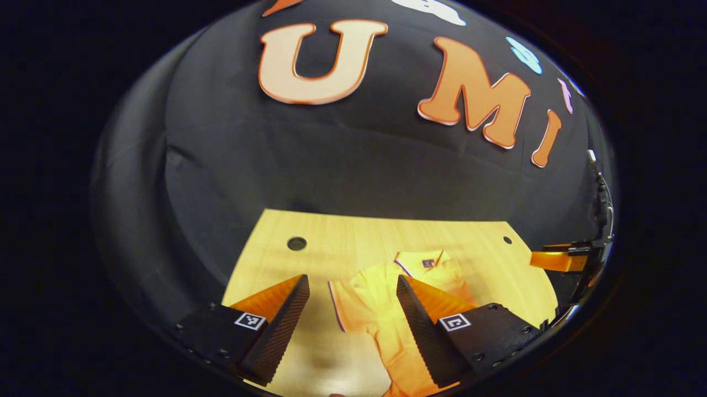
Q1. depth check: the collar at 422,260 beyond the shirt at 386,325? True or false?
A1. true

